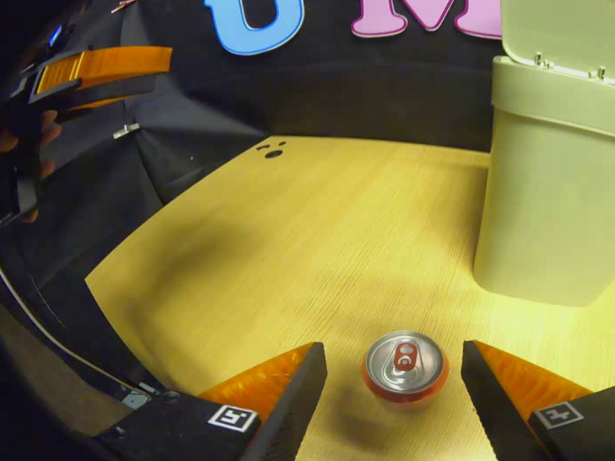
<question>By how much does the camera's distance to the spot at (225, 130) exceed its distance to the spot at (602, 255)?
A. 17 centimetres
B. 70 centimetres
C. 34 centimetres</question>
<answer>B</answer>
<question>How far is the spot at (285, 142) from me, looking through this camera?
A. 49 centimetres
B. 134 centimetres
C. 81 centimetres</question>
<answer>C</answer>
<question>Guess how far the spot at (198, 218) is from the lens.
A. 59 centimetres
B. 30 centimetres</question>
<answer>A</answer>
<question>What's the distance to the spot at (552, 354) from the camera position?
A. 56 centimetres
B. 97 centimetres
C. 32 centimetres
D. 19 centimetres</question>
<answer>D</answer>
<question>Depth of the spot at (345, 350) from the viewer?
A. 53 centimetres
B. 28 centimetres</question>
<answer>B</answer>
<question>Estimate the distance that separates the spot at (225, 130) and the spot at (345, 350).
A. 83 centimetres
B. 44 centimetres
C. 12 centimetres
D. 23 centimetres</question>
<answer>A</answer>
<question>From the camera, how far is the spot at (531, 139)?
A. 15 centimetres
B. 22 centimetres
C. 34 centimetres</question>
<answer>A</answer>
